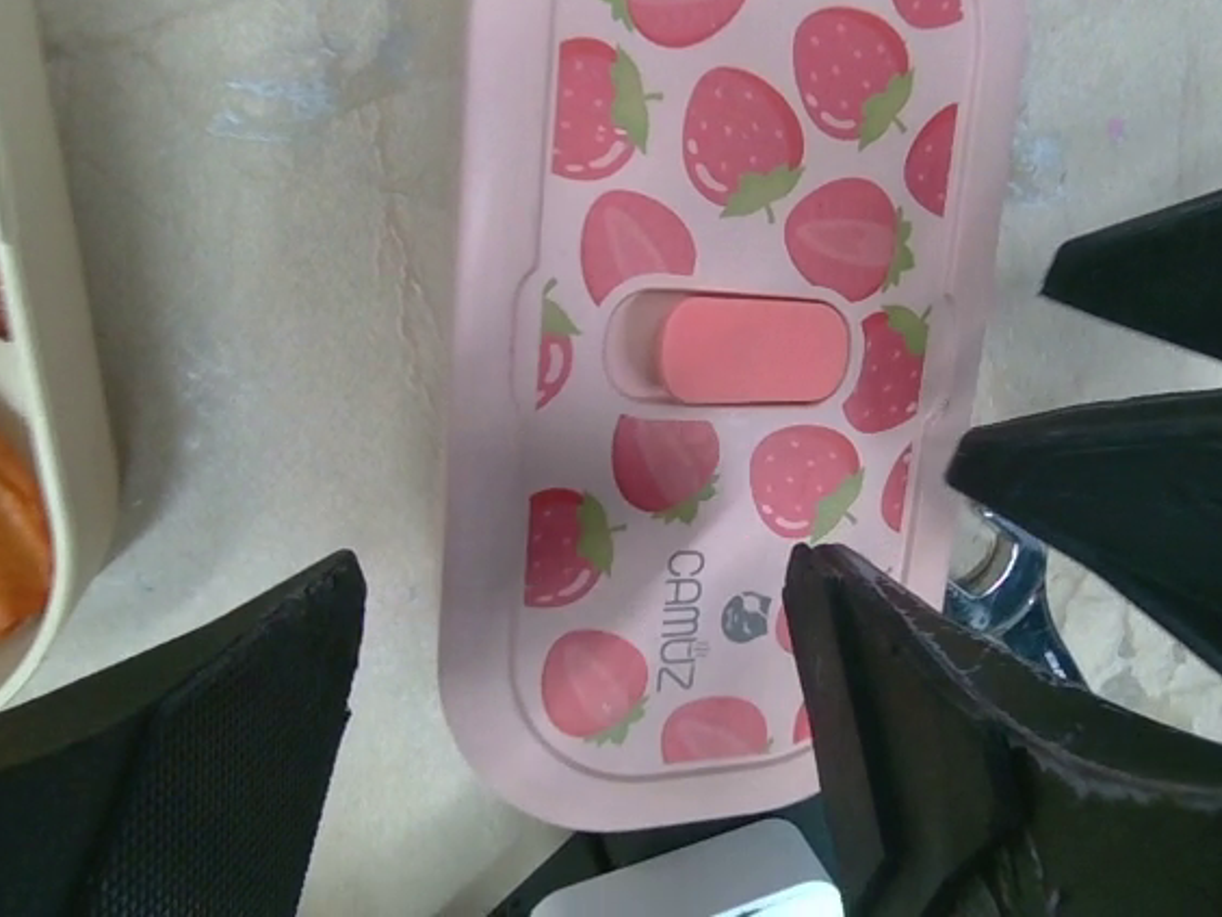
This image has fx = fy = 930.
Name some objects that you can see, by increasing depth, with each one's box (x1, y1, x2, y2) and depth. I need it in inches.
red glazed food piece: [552, 37, 661, 180]; 6.0 in
red glazed food piece: [581, 191, 698, 306]; 6.2 in
red glazed food piece: [685, 67, 804, 221]; 6.3 in
red glazed food piece: [793, 7, 914, 150]; 6.4 in
red glazed food piece: [524, 490, 620, 609]; 6.5 in
red glazed food piece: [611, 416, 719, 525]; 6.6 in
red glazed food piece: [784, 178, 916, 303]; 6.6 in
red glazed food piece: [542, 631, 650, 746]; 6.8 in
red glazed food piece: [750, 425, 864, 544]; 6.9 in
red glazed food piece: [843, 306, 929, 434]; 7.0 in
red glazed food piece: [661, 696, 771, 765]; 7.2 in

